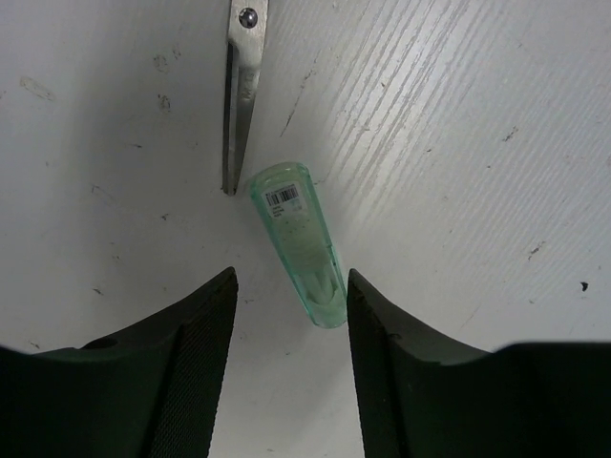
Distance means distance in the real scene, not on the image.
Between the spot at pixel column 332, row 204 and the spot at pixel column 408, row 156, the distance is 4.0 centimetres.
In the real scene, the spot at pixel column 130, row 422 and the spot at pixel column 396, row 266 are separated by 14.6 centimetres, point to point.
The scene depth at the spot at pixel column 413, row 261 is 18.6 centimetres.
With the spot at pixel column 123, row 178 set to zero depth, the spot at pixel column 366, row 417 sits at -6.8 centimetres.
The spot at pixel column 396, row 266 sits 18.7 centimetres from the camera.
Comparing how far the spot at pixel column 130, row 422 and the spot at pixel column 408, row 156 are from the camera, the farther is the spot at pixel column 408, row 156.
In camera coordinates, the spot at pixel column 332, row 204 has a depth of 17.4 centimetres.
